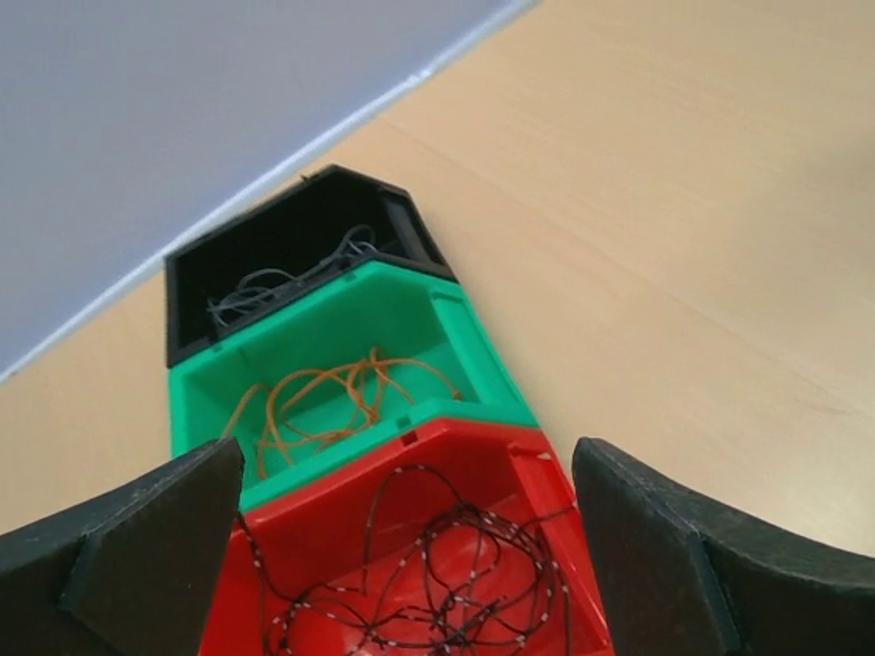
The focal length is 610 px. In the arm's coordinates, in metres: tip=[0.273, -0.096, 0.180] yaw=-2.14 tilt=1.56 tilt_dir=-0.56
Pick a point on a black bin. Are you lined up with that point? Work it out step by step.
Black bin: at (340, 218)
Going straight down, the gripper lands at: (548, 635)
Gap right in the image: about -0.109 m
Gap up in the image: about 0.295 m
Image right, in the arm's axes = (cos(yaw), sin(yaw)) = (cos(-2.14), sin(-2.14)) = (-0.539, -0.842)
Image up, in the arm's axes = (-sin(yaw), cos(yaw)) = (0.842, -0.539)
Move = gap right * image right + gap up * image up = -0.109 * (-0.539, -0.842) + 0.295 * (0.842, -0.539) = (0.307, -0.067) m
New position = tip + move = (0.273, -0.096) + (0.307, -0.067) = (0.580, -0.163) m
Distance to move = sqrt(0.307^2 + (-0.067)^2) = 0.314 m
Lined up (within 0.02 m)? 0.314 >= 0.02, so no
